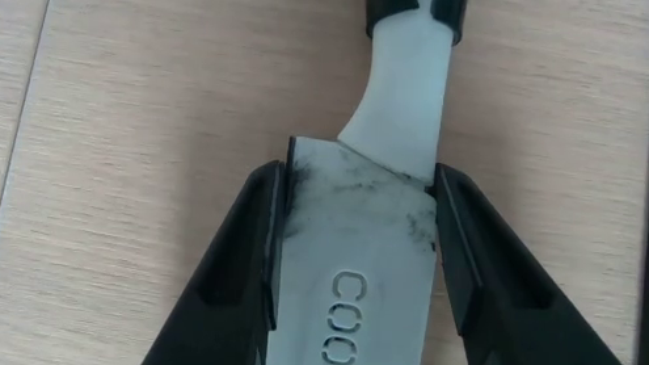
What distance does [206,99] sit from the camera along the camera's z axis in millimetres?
154

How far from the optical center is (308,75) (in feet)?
0.504

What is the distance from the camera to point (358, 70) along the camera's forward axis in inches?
6.07

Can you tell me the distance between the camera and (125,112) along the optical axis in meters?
0.154

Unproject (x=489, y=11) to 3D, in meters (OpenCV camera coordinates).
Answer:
(0.060, -0.063, 0.156)

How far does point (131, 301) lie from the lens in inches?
5.94

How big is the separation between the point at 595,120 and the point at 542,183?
0.030m

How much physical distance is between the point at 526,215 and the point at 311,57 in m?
0.096

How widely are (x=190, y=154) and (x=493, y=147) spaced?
0.109 meters

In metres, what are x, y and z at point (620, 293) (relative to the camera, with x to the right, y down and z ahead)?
(0.106, 0.040, 0.150)

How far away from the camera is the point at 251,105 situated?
0.154 m

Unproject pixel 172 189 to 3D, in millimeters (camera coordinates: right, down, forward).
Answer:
(-54, 3, 153)

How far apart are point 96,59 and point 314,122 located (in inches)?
3.21

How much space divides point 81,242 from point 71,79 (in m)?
0.059

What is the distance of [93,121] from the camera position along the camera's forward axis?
0.154 m

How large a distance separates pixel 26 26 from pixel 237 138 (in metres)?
0.087

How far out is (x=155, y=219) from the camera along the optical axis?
0.152 meters

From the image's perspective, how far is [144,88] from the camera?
15.4cm
